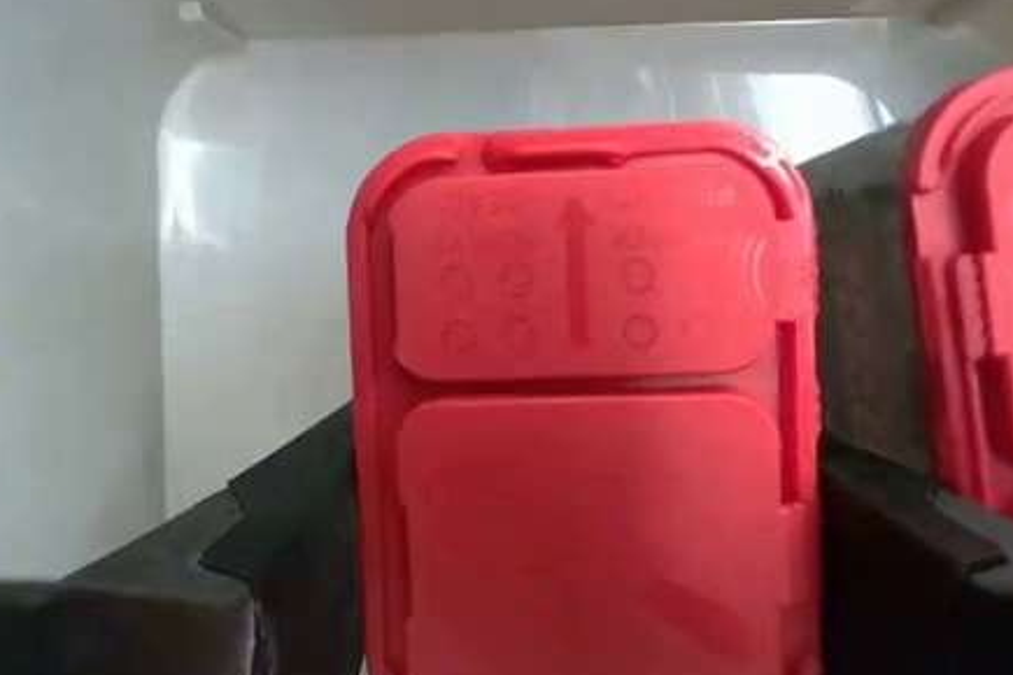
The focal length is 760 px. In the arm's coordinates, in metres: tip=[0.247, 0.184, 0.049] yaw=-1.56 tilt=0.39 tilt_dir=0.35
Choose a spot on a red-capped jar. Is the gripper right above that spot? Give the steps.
Red-capped jar: pixel (583, 431)
Where the gripper would land: (569, 423)
Offset right in the picture: about 0.002 m
Offset up in the picture: about 0.005 m
Picture right, in the arm's axes = (cos(yaw), sin(yaw)) = (cos(-1.56), sin(-1.56)) = (0.011, -1.000)
Picture up, in the arm's axes = (-sin(yaw), cos(yaw)) = (1.000, 0.011)
Move = offset right * picture right + offset up * picture up = 0.002 * (0.011, -1.000) + 0.005 * (1.000, 0.011) = (0.005, -0.002) m
Target = tip + move = (0.247, 0.184) + (0.005, -0.002) = (0.252, 0.182) m
Length of the move = sqrt(0.005^2 + (-0.002)^2) = 0.005 m
Lined up (within 0.02 m)? 0.005 < 0.02, so yes
